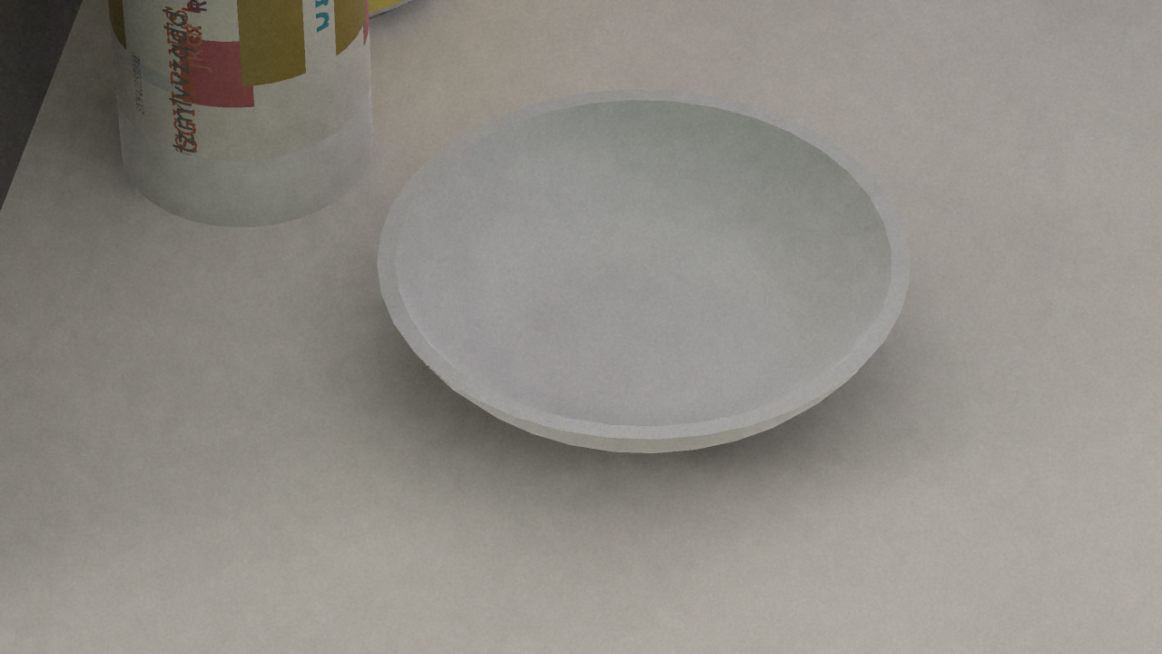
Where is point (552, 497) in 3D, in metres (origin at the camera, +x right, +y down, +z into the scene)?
(-0.005, 0.028, 0.759)

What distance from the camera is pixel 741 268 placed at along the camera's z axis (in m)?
0.80

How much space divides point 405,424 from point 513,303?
0.03 m

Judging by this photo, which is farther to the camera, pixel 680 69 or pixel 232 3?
pixel 680 69

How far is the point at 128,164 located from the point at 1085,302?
0.17 metres

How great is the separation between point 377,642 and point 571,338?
0.07 meters

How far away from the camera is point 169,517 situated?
2.480 ft

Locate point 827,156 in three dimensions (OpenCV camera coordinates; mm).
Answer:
(42, -29, 793)

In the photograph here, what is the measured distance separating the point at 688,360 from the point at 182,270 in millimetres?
90

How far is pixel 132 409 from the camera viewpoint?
0.78 m

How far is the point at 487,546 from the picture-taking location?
0.75 metres

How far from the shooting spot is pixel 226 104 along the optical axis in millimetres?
791

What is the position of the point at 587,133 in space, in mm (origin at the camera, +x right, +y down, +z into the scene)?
(1, -33, 804)

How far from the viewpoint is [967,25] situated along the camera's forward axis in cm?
85.1

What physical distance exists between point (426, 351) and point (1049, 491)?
0.339 feet

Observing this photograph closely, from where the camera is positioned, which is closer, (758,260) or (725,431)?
(725,431)

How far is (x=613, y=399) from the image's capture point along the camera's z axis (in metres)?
0.77

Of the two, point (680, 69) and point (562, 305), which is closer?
point (562, 305)

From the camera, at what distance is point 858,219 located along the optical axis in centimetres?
78.6

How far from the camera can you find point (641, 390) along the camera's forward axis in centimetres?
77.2

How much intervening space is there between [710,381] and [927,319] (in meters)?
0.04
